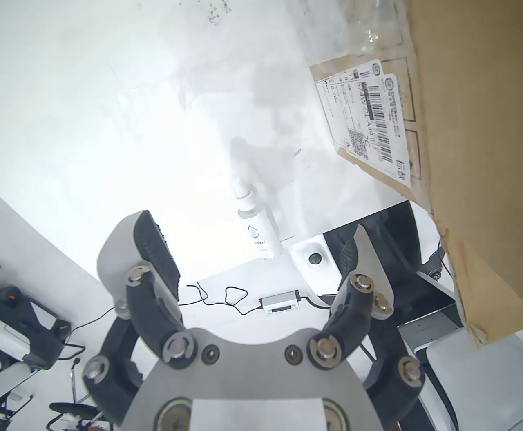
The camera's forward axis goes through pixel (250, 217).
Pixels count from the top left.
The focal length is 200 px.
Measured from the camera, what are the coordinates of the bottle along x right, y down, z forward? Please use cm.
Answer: (0.6, 1.2, 27.4)
